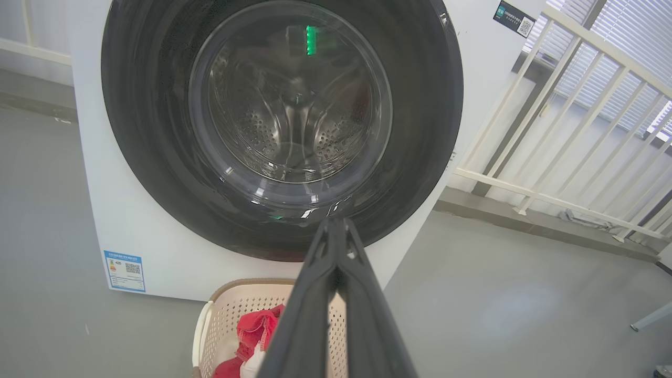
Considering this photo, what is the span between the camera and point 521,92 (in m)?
1.348

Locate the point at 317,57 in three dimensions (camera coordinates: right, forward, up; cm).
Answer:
(-2.6, 36.9, 18.2)

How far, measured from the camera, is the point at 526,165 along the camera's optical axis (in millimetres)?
1504

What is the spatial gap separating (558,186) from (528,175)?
0.231 meters

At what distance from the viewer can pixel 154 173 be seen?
36.7 cm

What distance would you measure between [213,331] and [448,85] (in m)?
0.557

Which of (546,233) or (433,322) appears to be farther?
(546,233)

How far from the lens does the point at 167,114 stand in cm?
34.8

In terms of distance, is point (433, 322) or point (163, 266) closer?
point (163, 266)

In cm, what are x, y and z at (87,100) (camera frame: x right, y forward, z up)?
(-34.1, 33.7, 11.5)

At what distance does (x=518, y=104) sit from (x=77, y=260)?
1.896 metres

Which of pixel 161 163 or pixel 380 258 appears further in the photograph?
pixel 380 258

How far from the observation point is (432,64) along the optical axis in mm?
329

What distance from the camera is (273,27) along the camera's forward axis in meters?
0.338

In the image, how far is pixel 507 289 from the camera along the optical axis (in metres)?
0.970

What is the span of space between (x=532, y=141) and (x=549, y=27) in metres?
0.601

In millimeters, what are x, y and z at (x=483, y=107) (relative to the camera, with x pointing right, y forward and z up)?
(237, 406, 121)

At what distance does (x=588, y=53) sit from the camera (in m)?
1.190

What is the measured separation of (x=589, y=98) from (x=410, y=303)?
149.0cm

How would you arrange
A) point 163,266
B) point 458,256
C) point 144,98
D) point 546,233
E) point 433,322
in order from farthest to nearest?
point 546,233
point 458,256
point 433,322
point 163,266
point 144,98

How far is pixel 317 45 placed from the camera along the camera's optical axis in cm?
35.5

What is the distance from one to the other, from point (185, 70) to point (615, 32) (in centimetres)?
195.7

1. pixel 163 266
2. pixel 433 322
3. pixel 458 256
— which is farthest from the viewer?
pixel 458 256
